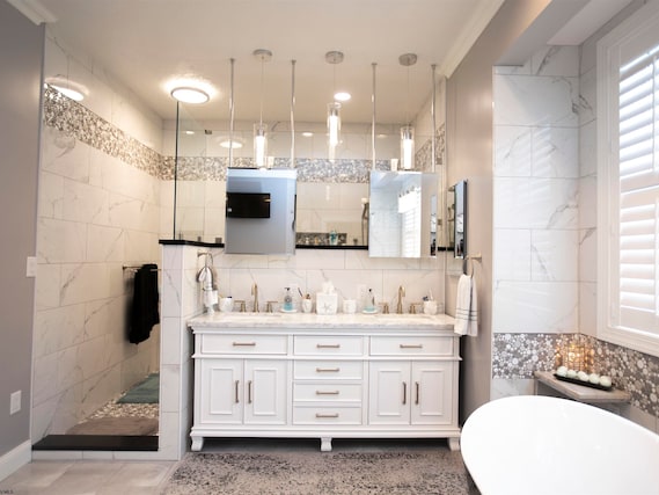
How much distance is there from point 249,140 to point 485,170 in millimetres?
2029

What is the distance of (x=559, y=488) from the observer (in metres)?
1.54

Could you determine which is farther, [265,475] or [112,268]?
[112,268]

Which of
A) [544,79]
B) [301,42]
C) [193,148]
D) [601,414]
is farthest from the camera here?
[193,148]

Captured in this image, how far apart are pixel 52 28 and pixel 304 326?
260 centimetres

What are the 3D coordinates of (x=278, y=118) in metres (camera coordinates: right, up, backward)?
(-0.49, 1.25, -3.64)

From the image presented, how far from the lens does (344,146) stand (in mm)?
3584

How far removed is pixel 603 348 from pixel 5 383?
10.9ft

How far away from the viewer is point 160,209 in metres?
4.13

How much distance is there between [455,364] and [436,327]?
28cm

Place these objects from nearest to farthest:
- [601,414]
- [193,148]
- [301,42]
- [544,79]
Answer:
[601,414], [544,79], [301,42], [193,148]

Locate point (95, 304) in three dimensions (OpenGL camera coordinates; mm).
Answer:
(-1883, -456, -3033)

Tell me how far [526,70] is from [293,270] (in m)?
2.07

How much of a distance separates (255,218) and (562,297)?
2.16 meters

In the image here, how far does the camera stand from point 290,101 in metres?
3.44

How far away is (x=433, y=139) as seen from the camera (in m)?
3.07

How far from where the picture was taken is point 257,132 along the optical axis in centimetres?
311

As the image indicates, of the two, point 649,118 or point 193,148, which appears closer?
point 649,118

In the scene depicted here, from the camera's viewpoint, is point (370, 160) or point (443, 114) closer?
point (443, 114)

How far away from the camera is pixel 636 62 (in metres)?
1.73

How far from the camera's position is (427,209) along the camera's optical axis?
3.00 metres

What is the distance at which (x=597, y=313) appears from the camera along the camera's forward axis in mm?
1980

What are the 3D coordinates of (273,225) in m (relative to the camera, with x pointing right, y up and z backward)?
(-0.44, 0.17, -2.97)
